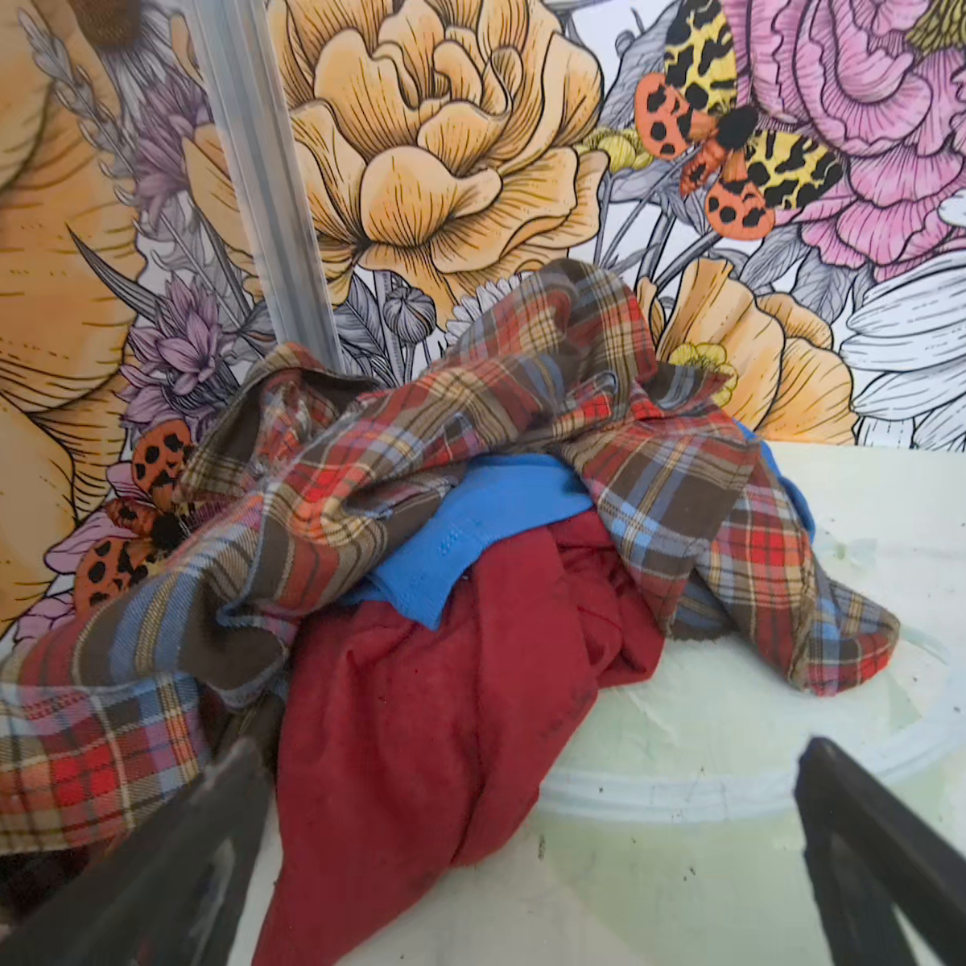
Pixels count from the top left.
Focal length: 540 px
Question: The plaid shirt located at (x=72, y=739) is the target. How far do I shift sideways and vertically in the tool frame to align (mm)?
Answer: Left 155 millimetres, then down 73 millimetres

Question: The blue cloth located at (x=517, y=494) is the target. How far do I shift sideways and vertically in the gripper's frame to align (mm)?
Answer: Left 6 millimetres, then down 47 millimetres

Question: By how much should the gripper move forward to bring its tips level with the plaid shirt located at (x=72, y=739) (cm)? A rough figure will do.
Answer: 7 centimetres

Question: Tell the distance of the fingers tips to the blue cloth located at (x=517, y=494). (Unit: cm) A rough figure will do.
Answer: 18 centimetres

